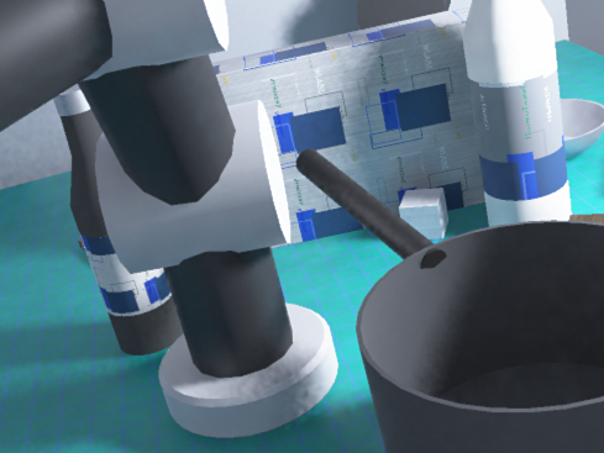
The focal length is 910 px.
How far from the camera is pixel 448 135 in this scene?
87.2cm

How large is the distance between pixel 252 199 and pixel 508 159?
0.29m

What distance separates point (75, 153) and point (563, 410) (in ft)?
1.46

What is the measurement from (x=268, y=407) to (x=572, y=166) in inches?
18.35

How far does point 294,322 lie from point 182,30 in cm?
30.8

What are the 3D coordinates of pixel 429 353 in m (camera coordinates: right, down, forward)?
(0.087, 0.087, 0.623)

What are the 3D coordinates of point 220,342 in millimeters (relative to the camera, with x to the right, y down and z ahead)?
(-58, 82, 648)

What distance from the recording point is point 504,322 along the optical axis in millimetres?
636

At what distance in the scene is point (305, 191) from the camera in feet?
2.92

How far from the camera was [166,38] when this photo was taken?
465mm

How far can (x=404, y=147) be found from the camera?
875mm

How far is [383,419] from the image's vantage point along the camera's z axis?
514 millimetres

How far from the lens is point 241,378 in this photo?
2.155 feet

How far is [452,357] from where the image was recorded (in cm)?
63.6

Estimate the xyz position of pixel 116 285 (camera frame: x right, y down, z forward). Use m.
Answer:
(-0.152, 0.049, 0.755)

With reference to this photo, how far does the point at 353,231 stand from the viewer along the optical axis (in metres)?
0.91

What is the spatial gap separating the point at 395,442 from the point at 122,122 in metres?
0.24
